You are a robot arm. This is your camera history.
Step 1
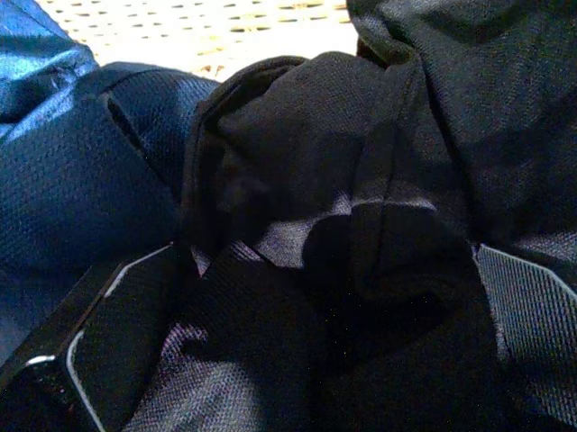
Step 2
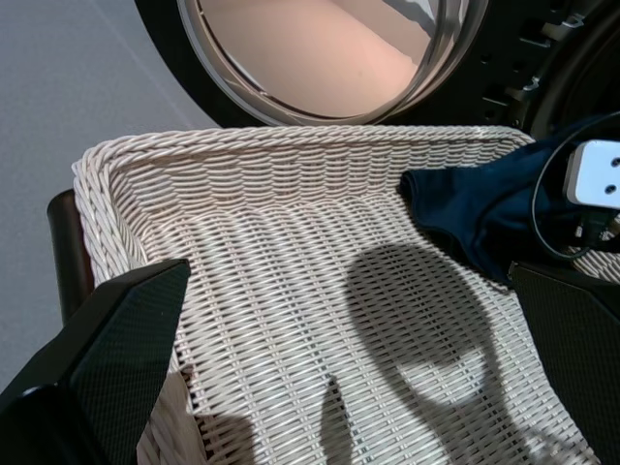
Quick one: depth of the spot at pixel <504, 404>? 27.7 centimeters
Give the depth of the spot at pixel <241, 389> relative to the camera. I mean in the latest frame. 22.3 centimeters
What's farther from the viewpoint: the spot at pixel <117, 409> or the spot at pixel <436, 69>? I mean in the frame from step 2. the spot at pixel <436, 69>
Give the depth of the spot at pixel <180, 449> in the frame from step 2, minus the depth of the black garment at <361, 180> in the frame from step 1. 5.7 centimeters
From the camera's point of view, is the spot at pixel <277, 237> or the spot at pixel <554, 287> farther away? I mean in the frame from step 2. the spot at pixel <277, 237>
